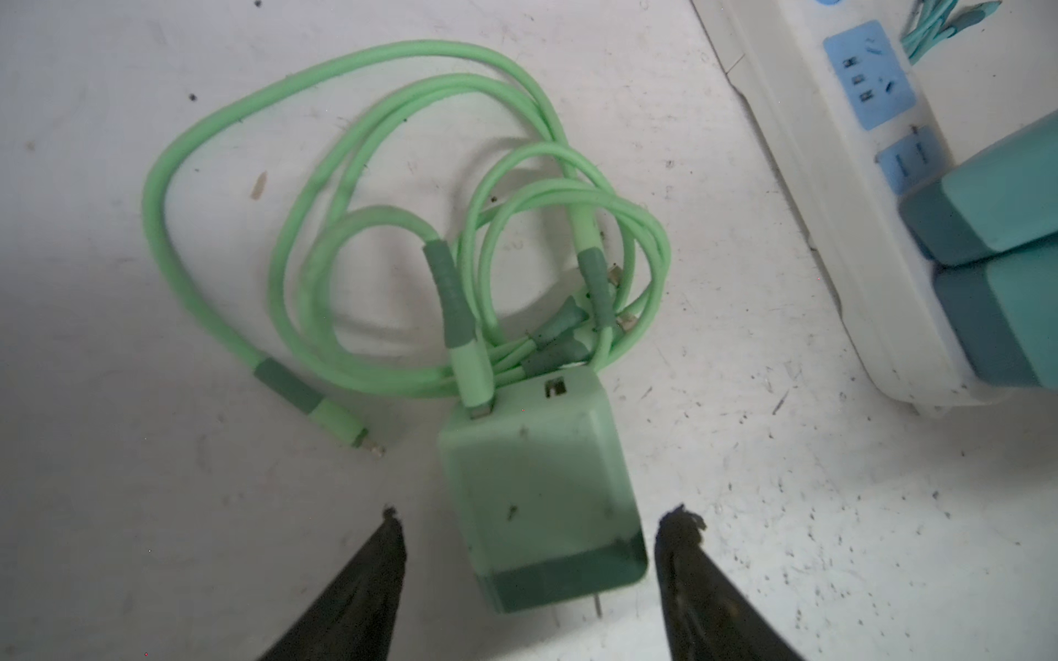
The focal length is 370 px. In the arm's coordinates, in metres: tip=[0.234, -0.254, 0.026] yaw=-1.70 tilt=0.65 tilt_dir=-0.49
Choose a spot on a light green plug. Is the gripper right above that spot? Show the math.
Light green plug: at (538, 492)
Where the gripper would land: (523, 537)
Gap right in the image ≈ -0.002 m
Gap up in the image ≈ 0.014 m
Image right, in the arm's axes = (cos(yaw), sin(yaw)) = (cos(-1.70), sin(-1.70)) = (-0.129, -0.992)
Image up, in the arm's axes = (-sin(yaw), cos(yaw)) = (0.992, -0.129)
Move = gap right × image right + gap up × image up = -0.002 × (-0.129, -0.992) + 0.014 × (0.992, -0.129) = (0.014, 0.000) m
Goal = tip + move = (0.234, -0.254) + (0.014, 0.000) = (0.248, -0.254) m
Length of the move = √(0.014² + 0.000²) = 0.014 m
Lined up (within 0.02 m)? 0.014 < 0.02, so yes
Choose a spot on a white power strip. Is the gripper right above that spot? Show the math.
White power strip: at (830, 189)
Where the gripper would land: (523, 537)
Gap right in the image ≈ 0.117 m
Gap up in the image ≈ 0.102 m
Image right, in the arm's axes = (cos(yaw), sin(yaw)) = (cos(-1.70), sin(-1.70)) = (-0.129, -0.992)
Image up, in the arm's axes = (-sin(yaw), cos(yaw)) = (0.992, -0.129)
Move = gap right × image right + gap up × image up = 0.117 × (-0.129, -0.992) + 0.102 × (0.992, -0.129) = (0.086, -0.129) m
Goal = tip + move = (0.234, -0.254) + (0.086, -0.129) = (0.320, -0.383) m
Length of the move = √(0.086² + (-0.129)²) = 0.155 m
Lined up (within 0.02 m)? 0.155 ≥ 0.02, so no
